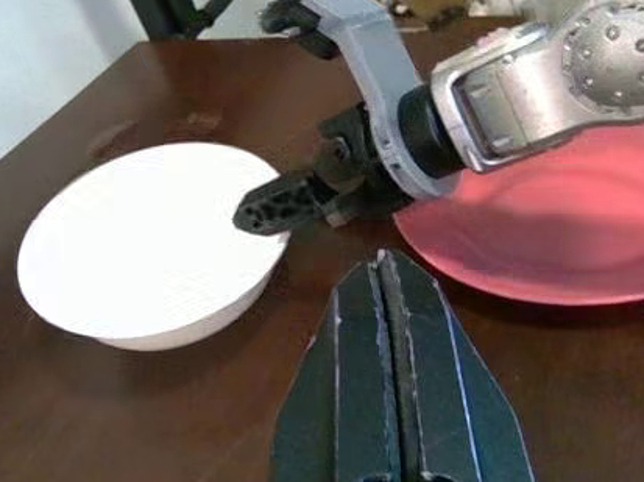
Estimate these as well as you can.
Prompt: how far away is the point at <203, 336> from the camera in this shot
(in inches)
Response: ~14.1 in

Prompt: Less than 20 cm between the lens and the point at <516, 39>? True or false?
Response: False

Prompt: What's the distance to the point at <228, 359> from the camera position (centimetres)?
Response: ~34.5 cm

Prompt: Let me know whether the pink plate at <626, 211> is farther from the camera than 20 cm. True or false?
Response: True

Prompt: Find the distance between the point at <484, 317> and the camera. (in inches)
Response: ~12.4 in

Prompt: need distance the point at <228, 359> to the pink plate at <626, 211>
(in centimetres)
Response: ~22.7 cm

